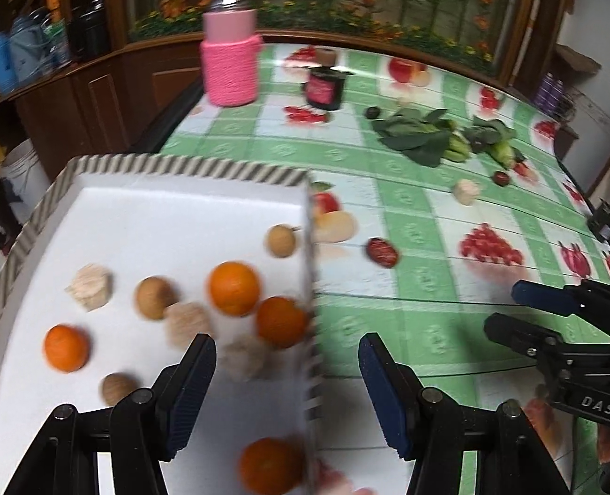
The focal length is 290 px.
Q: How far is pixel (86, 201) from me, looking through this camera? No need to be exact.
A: 21 centimeters.
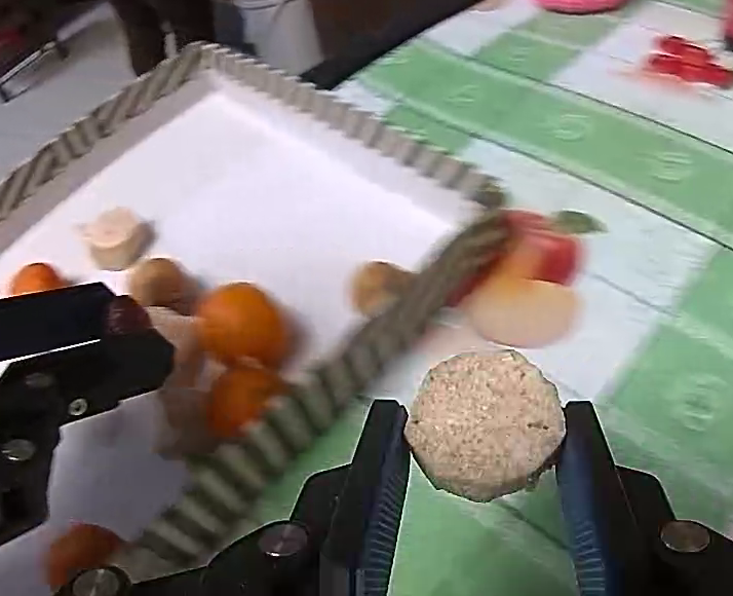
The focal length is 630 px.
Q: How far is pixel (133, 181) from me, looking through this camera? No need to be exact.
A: 33 centimeters.
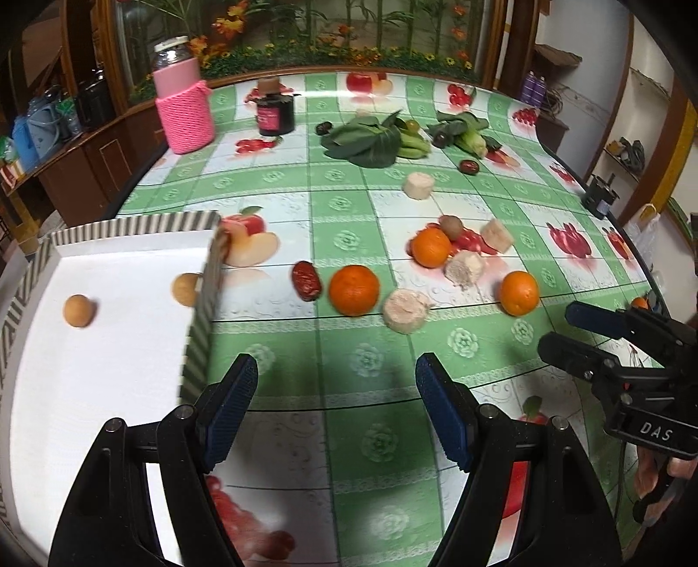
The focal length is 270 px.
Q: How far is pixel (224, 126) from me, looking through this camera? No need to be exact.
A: 38 centimeters.
